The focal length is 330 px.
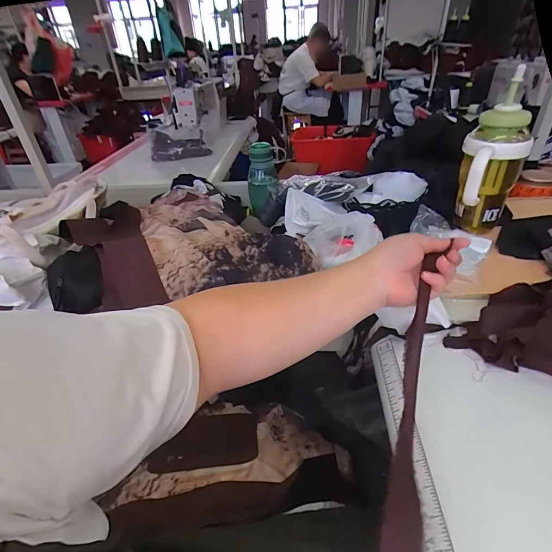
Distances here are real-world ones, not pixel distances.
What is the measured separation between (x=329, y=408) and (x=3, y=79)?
4.622 ft

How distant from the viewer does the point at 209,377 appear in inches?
12.63

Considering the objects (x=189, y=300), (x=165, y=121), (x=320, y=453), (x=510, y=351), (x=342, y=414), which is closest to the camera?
(x=189, y=300)

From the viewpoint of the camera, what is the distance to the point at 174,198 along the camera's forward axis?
889 mm

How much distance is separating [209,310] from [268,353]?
0.072m

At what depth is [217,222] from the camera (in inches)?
29.74

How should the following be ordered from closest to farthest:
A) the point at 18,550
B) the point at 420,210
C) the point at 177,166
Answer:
the point at 18,550 < the point at 420,210 < the point at 177,166

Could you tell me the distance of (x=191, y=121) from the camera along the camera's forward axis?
4.682 feet

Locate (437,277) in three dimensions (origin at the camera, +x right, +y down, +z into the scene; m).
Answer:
(0.179, 0.002, 0.366)

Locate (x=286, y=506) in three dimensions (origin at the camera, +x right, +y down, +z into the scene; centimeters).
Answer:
(1.7, 35.9, 51.8)

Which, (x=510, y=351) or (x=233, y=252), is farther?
(x=233, y=252)

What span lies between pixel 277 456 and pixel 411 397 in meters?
0.360

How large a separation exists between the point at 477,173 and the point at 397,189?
0.645ft

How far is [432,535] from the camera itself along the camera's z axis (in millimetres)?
303

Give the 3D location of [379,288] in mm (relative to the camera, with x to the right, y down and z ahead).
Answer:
(106, 13, 342)

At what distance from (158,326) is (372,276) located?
21.1 centimetres

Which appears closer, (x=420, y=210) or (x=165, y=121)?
(x=420, y=210)

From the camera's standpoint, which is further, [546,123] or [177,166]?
[177,166]

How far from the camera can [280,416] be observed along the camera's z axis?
672 millimetres

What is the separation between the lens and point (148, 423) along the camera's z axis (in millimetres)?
219

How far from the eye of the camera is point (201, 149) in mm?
1294

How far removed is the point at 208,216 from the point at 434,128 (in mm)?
675

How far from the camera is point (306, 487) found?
553 mm
